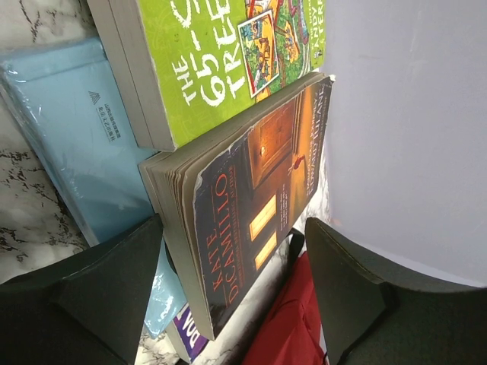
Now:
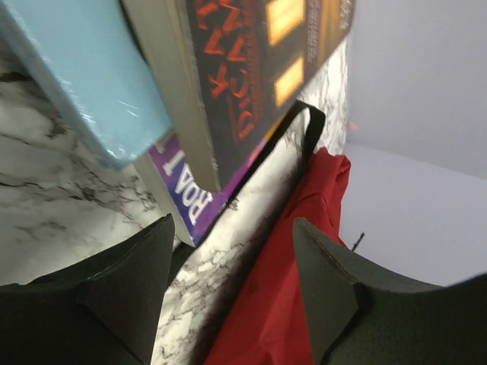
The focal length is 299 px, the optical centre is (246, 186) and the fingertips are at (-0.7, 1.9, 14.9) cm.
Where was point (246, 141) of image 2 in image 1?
[233, 303]
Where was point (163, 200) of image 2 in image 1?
[173, 336]
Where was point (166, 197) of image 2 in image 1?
[176, 334]
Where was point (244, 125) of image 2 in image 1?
[232, 294]
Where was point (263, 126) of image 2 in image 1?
[246, 288]
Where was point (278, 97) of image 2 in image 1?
[257, 265]
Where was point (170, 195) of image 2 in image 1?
[178, 333]
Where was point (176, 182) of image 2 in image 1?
[183, 323]
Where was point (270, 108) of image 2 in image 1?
[251, 274]
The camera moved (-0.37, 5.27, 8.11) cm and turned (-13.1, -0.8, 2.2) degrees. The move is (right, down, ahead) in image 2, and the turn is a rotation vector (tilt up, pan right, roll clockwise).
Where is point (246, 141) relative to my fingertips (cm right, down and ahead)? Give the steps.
Match in image 1: (233, 303)
Lens distortion: small
With the camera's turn undone = (233, 303) rotated by (13.1, 0.8, -2.2) degrees = (241, 230)
Shift in y = 230 - 141 = 89 px
Pixels from centre = 230 - 186 = 44 px
Depth = (focal length * move down - pixels from centre * move ahead) / shift = (299 * 5.27 - 44 * 8.11) / 89 = (1575.73 - 356.84) / 89 = 1218.89 / 89 = 13.7 cm
Right of the camera = (x - centre x) * depth / focal length = (246 - 246) * 13.7 / 299 = 0.0 cm
Down from the camera = (y - centre y) * depth / focal length = (141 - 186) * 13.7 / 299 = -2.1 cm
Offset = (right, down, depth) - fingertips = (0.0, -2.1, 13.7) - (-0.7, 1.9, 14.9) = (0.7, -4.0, -1.2) cm
Would the fingertips close on that exact spot? no
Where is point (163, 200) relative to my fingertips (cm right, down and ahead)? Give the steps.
Match in image 1: (173, 336)
Lens distortion: small
With the camera's turn undone = (173, 336) rotated by (13.1, 0.8, -2.2) degrees = (187, 260)
Shift in y = 260 - 200 = 60 px
Pixels from centre = 260 - 186 = 74 px
Depth = (focal length * move down - pixels from centre * move ahead) / shift = (299 * 5.27 - 74 * 8.11) / 60 = (1575.73 - 600.14) / 60 = 975.59 / 60 = 16.3 cm
Right of the camera = (x - centre x) * depth / focal length = (163 - 246) * 16.3 / 299 = -4.5 cm
Down from the camera = (y - centre y) * depth / focal length = (200 - 186) * 16.3 / 299 = 0.8 cm
Offset = (right, down, depth) - fingertips = (-4.5, 0.8, 16.3) - (-0.7, 1.9, 14.9) = (-3.8, -1.1, 1.4) cm
Would the fingertips close on that exact spot? no
